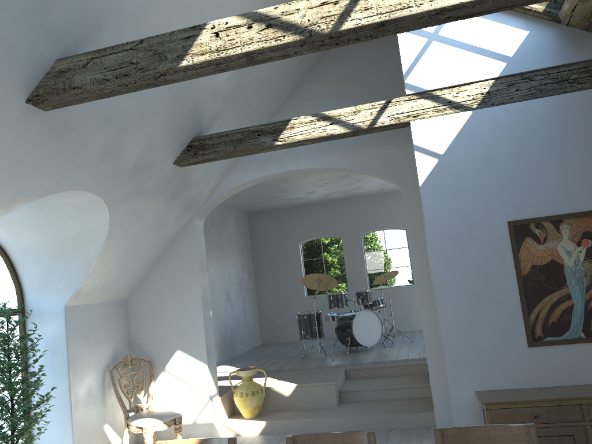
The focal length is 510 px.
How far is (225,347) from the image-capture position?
30.8 ft

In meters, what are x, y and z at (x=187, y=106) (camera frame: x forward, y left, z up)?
(4.66, 0.99, 1.05)

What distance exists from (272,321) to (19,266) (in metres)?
6.62

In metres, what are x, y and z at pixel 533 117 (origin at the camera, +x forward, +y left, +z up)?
(4.35, -2.01, 0.89)

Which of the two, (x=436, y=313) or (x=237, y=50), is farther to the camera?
(x=436, y=313)

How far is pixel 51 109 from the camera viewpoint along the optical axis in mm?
3390

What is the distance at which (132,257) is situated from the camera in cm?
586

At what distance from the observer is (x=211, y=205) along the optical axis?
6.49m

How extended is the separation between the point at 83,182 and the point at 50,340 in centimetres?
213

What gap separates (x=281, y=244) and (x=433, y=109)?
7.21m

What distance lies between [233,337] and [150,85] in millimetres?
7346

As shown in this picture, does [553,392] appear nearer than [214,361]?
Yes

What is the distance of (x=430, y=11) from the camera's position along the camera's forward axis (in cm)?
268

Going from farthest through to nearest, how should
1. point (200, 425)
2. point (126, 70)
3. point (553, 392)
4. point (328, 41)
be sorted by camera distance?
1. point (200, 425)
2. point (553, 392)
3. point (126, 70)
4. point (328, 41)

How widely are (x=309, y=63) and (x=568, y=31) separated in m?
2.74

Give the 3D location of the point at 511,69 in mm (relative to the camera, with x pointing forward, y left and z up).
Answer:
(4427, -1864, 1315)

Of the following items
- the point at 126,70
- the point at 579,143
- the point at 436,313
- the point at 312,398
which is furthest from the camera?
the point at 312,398

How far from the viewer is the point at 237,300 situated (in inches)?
406

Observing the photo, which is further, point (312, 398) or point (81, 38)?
point (312, 398)

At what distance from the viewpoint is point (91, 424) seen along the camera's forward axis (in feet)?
18.2

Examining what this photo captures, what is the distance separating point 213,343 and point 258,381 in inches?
45.2

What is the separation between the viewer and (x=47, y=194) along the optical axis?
399 centimetres

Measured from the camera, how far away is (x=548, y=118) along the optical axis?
4322 millimetres
